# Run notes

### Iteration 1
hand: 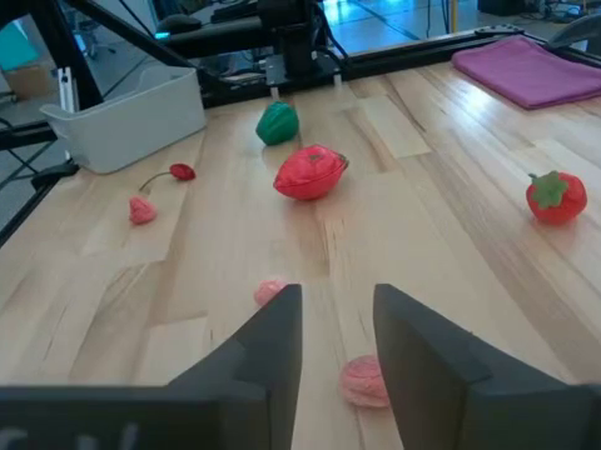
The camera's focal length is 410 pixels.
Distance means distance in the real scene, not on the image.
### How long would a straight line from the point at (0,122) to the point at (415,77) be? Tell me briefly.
About 744mm, straight-line.

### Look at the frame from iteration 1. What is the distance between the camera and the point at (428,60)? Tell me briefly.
Roughly 684mm from the viewpoint.


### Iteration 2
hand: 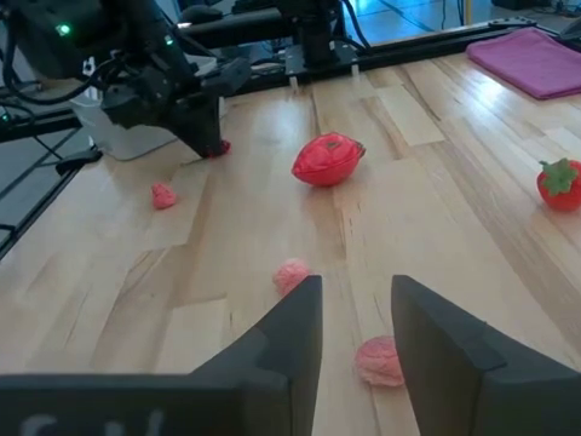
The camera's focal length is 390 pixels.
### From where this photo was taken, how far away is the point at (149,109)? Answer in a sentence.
I'd estimate 395mm.

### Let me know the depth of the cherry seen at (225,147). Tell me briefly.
Roughly 519mm from the viewpoint.

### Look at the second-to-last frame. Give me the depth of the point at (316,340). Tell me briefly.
Depth: 259mm.

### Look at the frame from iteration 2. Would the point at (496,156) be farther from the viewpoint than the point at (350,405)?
Yes


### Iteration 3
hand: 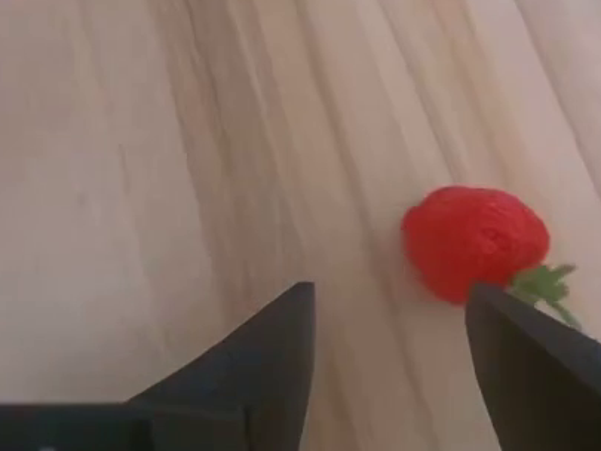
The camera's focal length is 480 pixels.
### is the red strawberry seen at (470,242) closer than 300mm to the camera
Yes

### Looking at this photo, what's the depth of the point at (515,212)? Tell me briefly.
133mm, roughly.

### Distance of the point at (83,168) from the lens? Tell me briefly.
Estimated at 150mm.


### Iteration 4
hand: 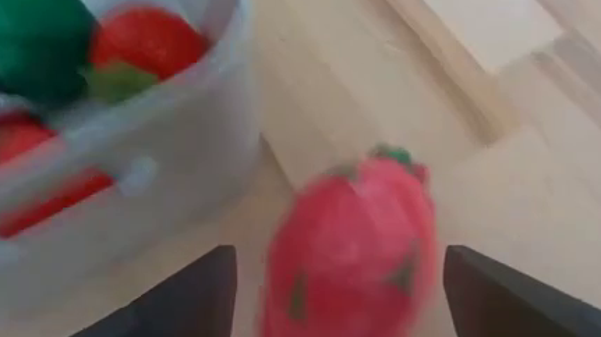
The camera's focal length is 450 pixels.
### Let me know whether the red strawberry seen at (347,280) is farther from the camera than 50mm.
Yes

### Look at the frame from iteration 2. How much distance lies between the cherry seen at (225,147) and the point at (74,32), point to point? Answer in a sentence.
I get 207mm.

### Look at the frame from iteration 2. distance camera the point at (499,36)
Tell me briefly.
642mm from the camera.

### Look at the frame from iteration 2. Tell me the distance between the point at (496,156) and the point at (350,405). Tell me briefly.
Somewhere around 289mm.

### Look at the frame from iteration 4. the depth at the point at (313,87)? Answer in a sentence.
It's roughly 187mm from the lens.

